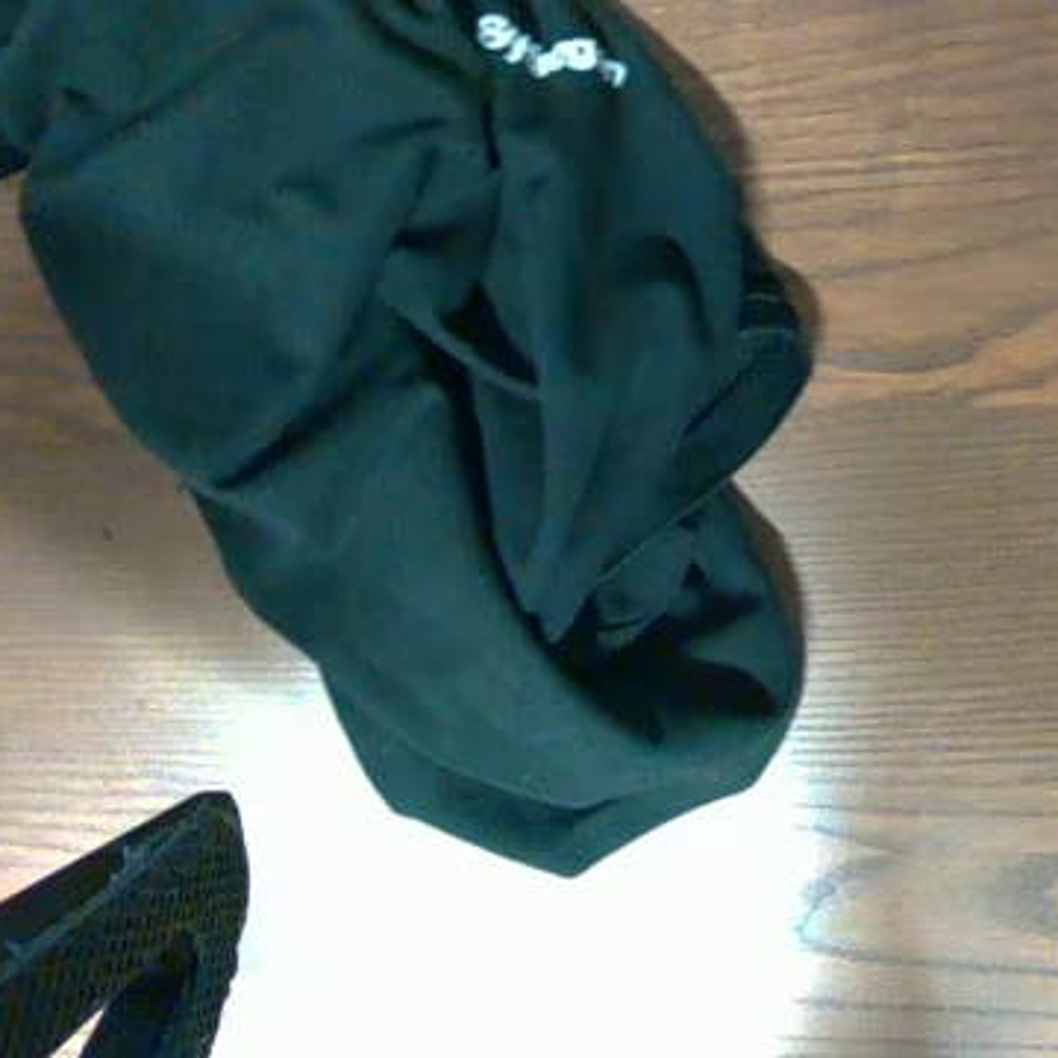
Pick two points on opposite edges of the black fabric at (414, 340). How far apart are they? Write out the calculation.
Real size: about 20.6 cm
Opposite edges: (194, 495), (702, 139)
Size in the image = sqrt((702 - 194)^2 + (495 - 139)^2) = 620 px
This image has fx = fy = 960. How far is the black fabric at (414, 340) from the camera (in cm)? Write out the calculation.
Depth = focal length * real size / size in the image = 960 * 20.6 / 620 = 31.9 cm
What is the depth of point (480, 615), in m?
0.31
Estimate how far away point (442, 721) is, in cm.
33.3
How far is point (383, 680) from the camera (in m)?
0.34
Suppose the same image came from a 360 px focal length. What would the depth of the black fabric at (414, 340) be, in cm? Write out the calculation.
Depth = focal length * real size / size in the image = 360 * 20.6 / 620 = 12.0 cm
